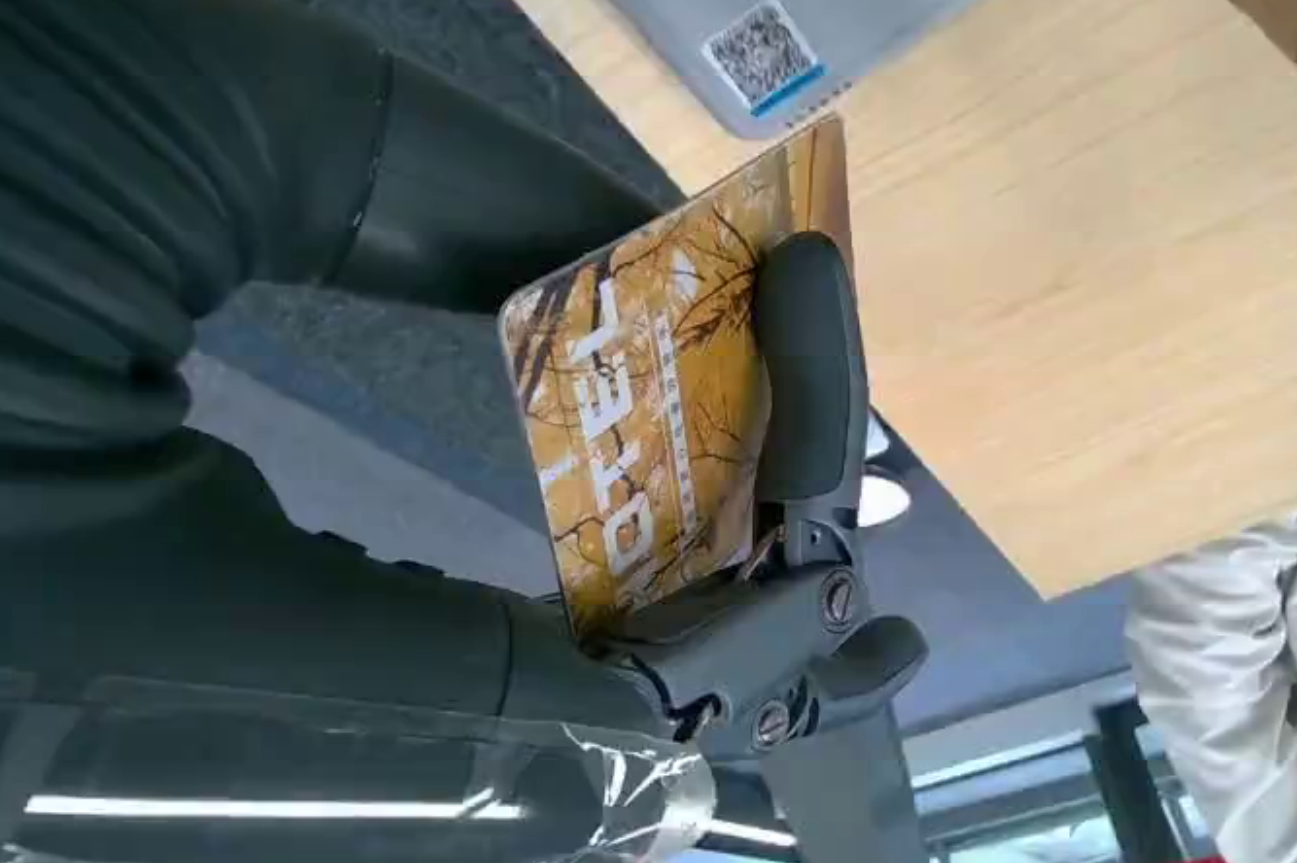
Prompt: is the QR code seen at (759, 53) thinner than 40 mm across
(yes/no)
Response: yes

